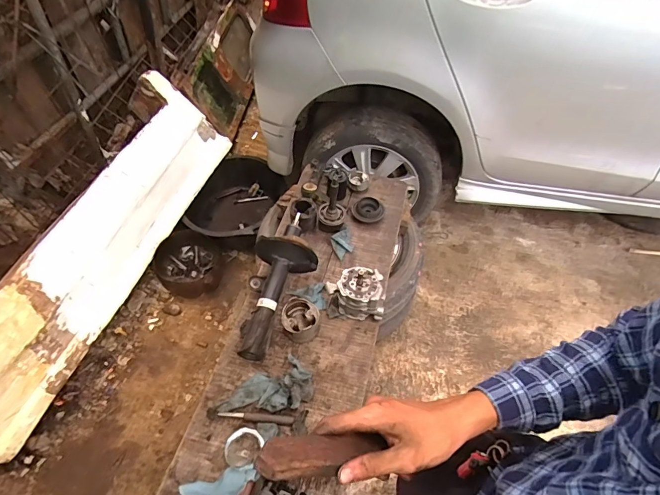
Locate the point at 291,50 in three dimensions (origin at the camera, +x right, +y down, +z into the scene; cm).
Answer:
(-12.5, -64.9, 129.7)

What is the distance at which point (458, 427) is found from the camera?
14.00 inches

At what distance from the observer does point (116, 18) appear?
1.609m

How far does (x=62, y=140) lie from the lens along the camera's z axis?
1.536m

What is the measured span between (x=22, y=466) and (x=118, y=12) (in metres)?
1.623

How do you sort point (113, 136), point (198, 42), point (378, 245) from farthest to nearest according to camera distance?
point (198, 42) → point (113, 136) → point (378, 245)

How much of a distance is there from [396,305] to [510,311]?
62.1 centimetres

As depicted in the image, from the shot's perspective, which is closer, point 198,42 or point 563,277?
point 563,277

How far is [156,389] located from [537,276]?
5.134 feet

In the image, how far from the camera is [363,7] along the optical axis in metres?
1.152

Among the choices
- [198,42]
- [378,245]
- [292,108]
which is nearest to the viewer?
[378,245]

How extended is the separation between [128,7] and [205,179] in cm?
75.6

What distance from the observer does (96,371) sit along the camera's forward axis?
1.354m

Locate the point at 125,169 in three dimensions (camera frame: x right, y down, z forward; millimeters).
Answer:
(-711, -274, 1416)

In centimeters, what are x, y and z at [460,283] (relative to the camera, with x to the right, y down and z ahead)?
(56.6, 15.4, 166.0)

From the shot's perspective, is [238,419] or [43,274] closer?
[238,419]

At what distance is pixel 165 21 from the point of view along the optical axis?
1.946 meters

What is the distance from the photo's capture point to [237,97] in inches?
84.99

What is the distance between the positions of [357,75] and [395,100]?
0.285 metres

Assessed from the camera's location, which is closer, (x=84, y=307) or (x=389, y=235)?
(x=389, y=235)

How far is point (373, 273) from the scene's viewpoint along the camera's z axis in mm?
942

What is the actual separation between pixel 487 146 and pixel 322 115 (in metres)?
0.703

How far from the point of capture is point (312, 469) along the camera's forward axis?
12.90 inches
